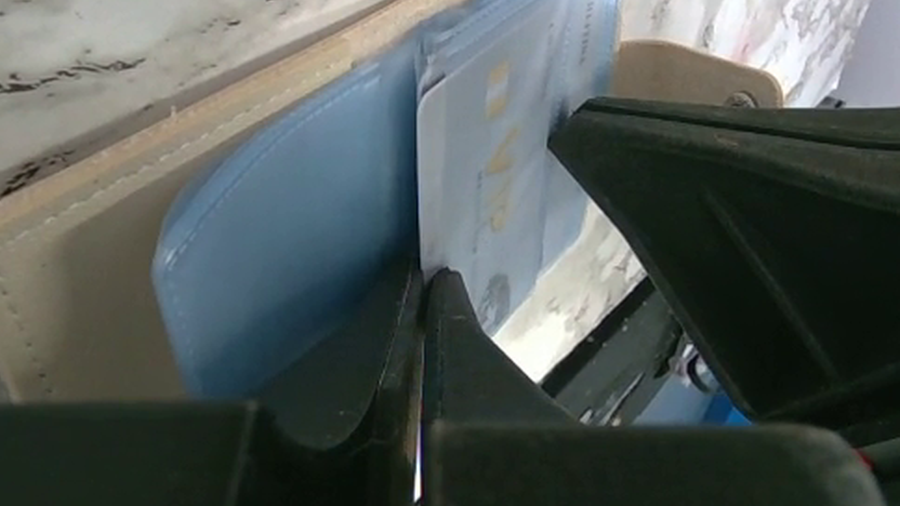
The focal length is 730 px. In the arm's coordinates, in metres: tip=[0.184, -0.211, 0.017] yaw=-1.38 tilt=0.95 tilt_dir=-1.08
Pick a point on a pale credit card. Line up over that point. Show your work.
Pale credit card: at (493, 170)
Spot straight below the gripper: (386, 270)
Error right in the image ≈ 0.024 m
Error up in the image ≈ 0.016 m
Image right, in the arm's axes = (cos(yaw), sin(yaw)) = (cos(-1.38), sin(-1.38)) = (0.190, -0.982)
Image up, in the arm's axes = (-sin(yaw), cos(yaw)) = (0.982, 0.190)
Move = error right * image right + error up * image up = 0.024 * (0.190, -0.982) + 0.016 * (0.982, 0.190) = (0.020, -0.021) m
Target = tip + move = (0.184, -0.211) + (0.020, -0.021) = (0.204, -0.232) m
Length of the move = sqrt(0.020^2 + (-0.021)^2) = 0.029 m
Lined up before moving (within 0.02 m)? 0.029 >= 0.02, so no
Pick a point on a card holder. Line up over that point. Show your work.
Card holder: at (54, 281)
Spot straight below the gripper: (386, 270)
Error right in the image ≈ -0.061 m
Error up in the image ≈ 0.043 m
Image right, in the arm's axes = (cos(yaw), sin(yaw)) = (cos(-1.38), sin(-1.38)) = (0.190, -0.982)
Image up, in the arm's axes = (-sin(yaw), cos(yaw)) = (0.982, 0.190)
Move = error right * image right + error up * image up = -0.061 * (0.190, -0.982) + 0.043 * (0.982, 0.190) = (0.031, 0.068) m
Target = tip + move = (0.184, -0.211) + (0.031, 0.068) = (0.215, -0.143) m
Length of the move = sqrt(0.031^2 + 0.068^2) = 0.075 m
Lined up before moving (within 0.02 m)? 0.075 >= 0.02, so no
